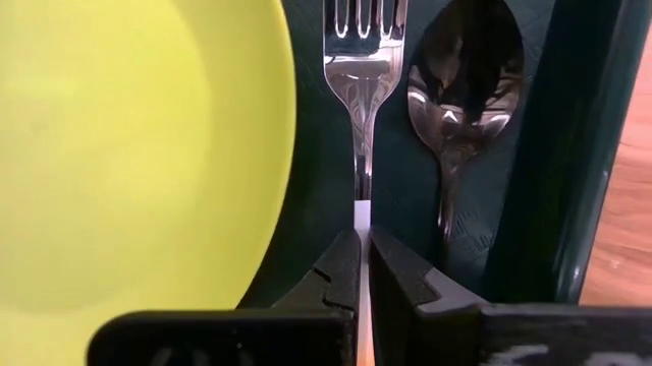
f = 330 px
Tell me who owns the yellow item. Can't tell from the photo.
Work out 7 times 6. 7 times 6 is 42.
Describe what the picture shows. A black gripper is over a fork with a white handle, which lies in a dark green tray between a round yellow plate-like item and a shiny metal spoon.
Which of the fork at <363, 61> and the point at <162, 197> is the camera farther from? The point at <162, 197>
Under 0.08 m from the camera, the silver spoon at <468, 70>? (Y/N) N
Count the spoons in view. There is one spoon.
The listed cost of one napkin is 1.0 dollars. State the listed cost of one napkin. The listed cost of one napkin is 1.0 dollars.
